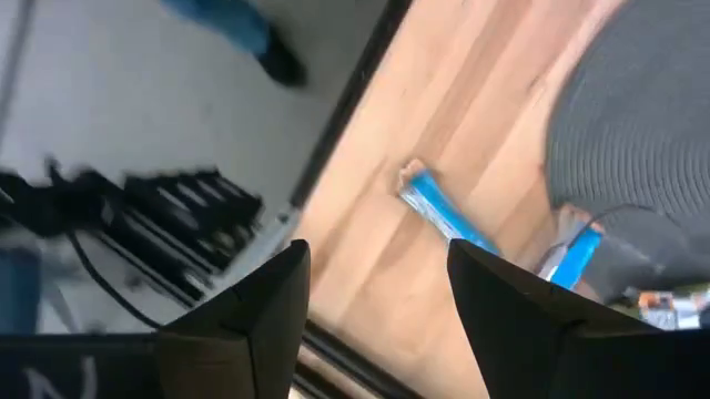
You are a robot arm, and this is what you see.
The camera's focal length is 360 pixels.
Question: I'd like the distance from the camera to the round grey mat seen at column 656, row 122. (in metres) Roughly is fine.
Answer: 0.30 metres

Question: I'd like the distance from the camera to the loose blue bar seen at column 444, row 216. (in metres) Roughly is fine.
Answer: 0.34 metres

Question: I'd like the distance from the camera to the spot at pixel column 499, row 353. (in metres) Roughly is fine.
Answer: 0.08 metres

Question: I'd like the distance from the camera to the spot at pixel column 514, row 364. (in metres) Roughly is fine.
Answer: 0.07 metres

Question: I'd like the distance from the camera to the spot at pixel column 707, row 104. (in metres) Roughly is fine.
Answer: 0.29 metres

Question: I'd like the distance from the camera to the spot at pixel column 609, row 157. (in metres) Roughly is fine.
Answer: 0.32 metres

